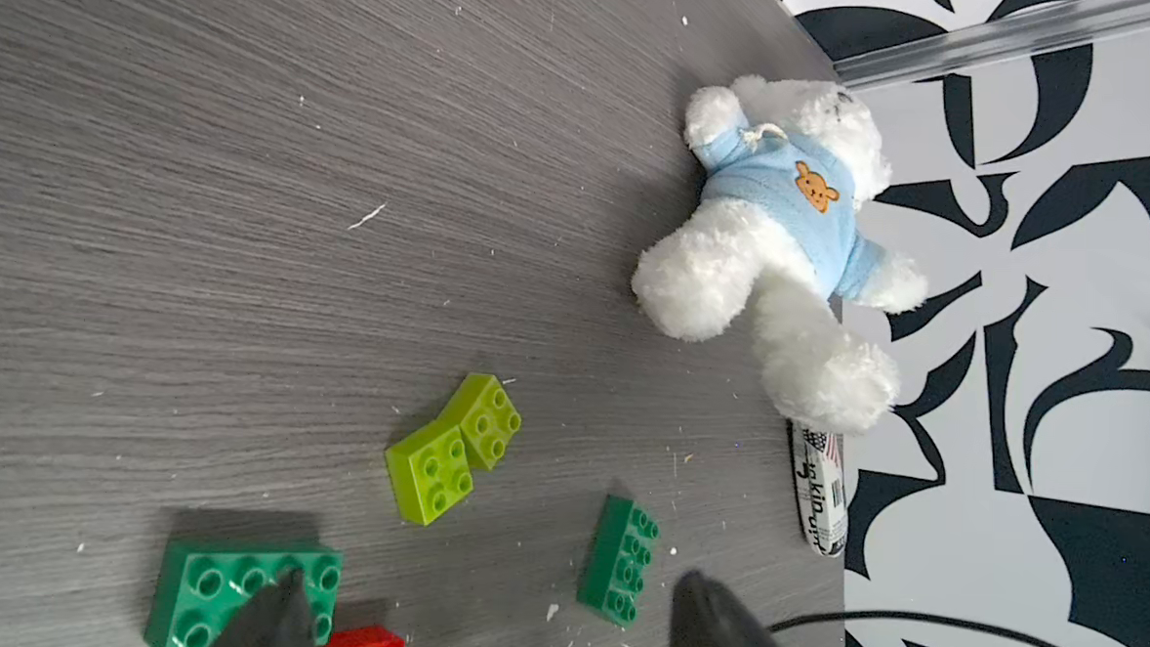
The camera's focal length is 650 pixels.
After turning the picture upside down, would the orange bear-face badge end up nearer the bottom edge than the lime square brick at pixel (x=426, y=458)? Yes
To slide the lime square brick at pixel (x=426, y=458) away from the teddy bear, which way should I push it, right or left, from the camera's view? Left
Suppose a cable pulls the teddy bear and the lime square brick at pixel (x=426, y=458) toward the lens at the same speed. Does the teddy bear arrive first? No
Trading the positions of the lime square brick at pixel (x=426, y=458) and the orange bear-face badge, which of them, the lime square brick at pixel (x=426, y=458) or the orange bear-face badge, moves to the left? The orange bear-face badge
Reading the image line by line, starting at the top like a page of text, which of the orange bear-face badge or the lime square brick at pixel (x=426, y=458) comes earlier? The orange bear-face badge
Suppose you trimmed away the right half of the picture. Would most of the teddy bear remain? No
